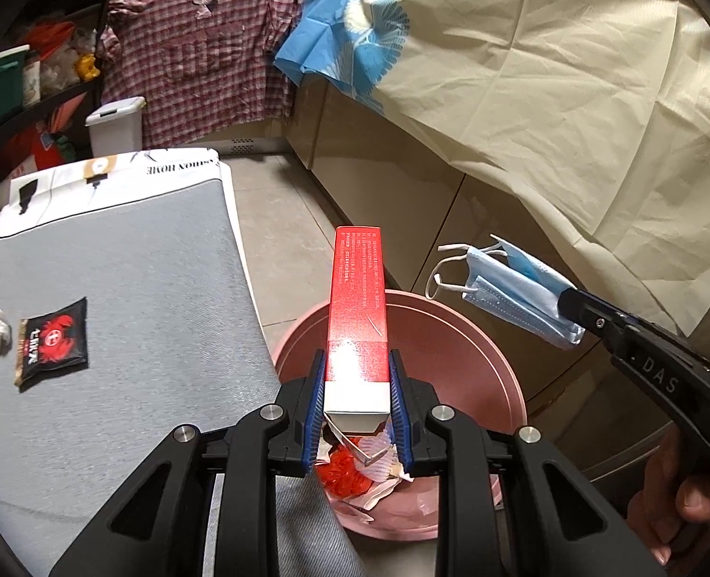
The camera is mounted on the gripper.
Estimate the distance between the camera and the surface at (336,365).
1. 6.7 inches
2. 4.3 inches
2. 4.3 inches

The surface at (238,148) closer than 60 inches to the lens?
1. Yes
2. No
1. Yes

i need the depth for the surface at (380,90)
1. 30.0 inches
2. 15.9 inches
2. 15.9 inches

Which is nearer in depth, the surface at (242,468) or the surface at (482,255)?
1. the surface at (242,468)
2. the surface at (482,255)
1. the surface at (242,468)

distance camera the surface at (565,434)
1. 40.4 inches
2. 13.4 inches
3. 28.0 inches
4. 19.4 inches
4. 19.4 inches

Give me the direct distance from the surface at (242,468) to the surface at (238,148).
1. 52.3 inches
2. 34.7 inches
1. 52.3 inches

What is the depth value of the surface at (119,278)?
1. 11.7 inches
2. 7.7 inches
2. 7.7 inches

